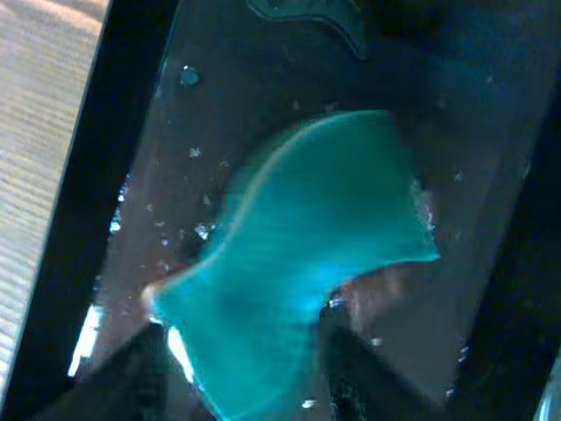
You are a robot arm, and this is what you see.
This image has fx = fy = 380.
Operator: Would moving the gripper 7cm in its pointing direction leave it still before the green sponge?
[A] Yes
[B] No
Robot: [B] No
Operator: Which direction, left or right, aligns the end effector with the green sponge?
[A] right
[B] left
Robot: [A] right
Operator: In the end effector frame, what up/down move lines me up with the green sponge? (Unit: centimeters)
Robot: 1.8cm up
